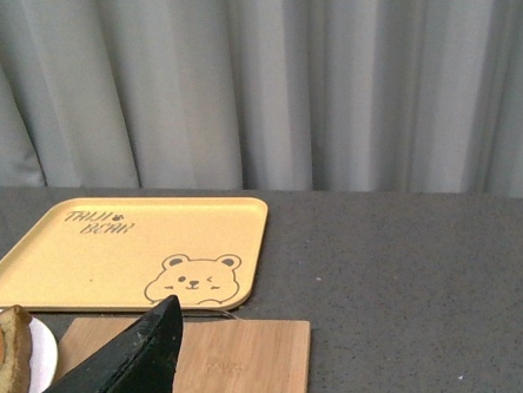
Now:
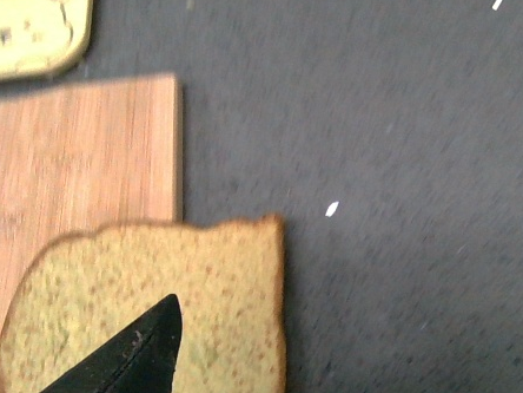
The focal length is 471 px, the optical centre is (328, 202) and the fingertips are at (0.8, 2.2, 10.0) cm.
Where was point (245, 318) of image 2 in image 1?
out of view
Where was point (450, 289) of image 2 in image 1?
out of view
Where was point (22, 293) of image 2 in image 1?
out of view
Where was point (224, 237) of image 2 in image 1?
out of view
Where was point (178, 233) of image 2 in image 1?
out of view
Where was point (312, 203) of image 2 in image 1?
out of view
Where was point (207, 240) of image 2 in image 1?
out of view
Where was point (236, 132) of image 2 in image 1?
[347, 366]
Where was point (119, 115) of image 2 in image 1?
[269, 342]
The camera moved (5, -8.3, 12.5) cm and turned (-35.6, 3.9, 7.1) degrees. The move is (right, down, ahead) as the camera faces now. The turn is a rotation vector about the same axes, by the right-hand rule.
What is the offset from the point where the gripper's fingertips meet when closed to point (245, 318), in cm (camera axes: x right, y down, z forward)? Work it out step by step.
Match in image 1: out of view, so can't triangulate
Estimated depth ≈ 23.9 cm
Right of the camera = (x - centre x) · depth / focal length = (245 - 328) · 23.9 / 471 = -4.2 cm
Down from the camera = (y - centre y) · depth / focal length = (318 - 202) · 23.9 / 471 = 5.9 cm
From the fingertips = (right, down, depth) - fingertips = (-4.2, 5.9, 23.9) - (0.8, 2.2, 10.0) = (-5.0, 3.7, 13.9) cm
Would closing now pinch that exact spot? no
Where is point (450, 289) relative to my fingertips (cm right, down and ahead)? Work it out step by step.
Match in image 1: out of view, so can't triangulate
Estimated depth ≈ 26.7 cm
Right of the camera = (x - centre x) · depth / focal length = (450 - 328) · 26.7 / 471 = 6.9 cm
Down from the camera = (y - centre y) · depth / focal length = (289 - 202) · 26.7 / 471 = 4.9 cm
From the fingertips = (right, down, depth) - fingertips = (6.9, 4.9, 26.7) - (0.8, 2.2, 10.0) = (6.1, 2.7, 16.7) cm
Would closing now pinch that exact spot? no
